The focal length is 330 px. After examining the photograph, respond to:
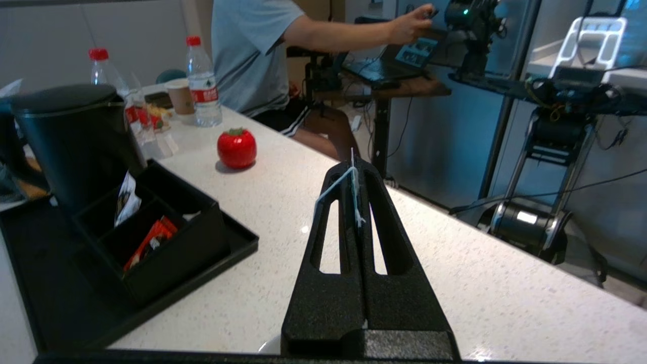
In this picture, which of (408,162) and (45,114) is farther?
(408,162)

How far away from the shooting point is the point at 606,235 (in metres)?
1.301

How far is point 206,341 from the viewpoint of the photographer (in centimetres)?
33.3

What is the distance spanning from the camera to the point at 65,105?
0.410 m

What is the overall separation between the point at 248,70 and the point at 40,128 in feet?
3.116

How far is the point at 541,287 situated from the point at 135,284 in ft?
1.463

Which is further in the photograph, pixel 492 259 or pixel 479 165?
pixel 479 165

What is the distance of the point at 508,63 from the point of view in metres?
1.328

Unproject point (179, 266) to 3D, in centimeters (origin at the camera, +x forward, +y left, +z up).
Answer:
(37.0, 16.7, -9.4)

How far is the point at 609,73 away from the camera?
0.980m

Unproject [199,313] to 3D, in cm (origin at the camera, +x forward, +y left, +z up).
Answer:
(36.1, 14.1, -14.5)

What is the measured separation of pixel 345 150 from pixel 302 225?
105.8cm

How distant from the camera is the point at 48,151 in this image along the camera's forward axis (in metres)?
0.423

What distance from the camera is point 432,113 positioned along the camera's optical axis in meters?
1.655

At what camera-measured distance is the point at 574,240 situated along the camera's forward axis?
4.075 ft

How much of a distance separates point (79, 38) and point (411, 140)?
1881 millimetres

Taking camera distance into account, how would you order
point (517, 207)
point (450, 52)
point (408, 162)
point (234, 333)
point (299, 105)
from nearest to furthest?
1. point (234, 333)
2. point (517, 207)
3. point (450, 52)
4. point (299, 105)
5. point (408, 162)

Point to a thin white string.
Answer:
(355, 186)
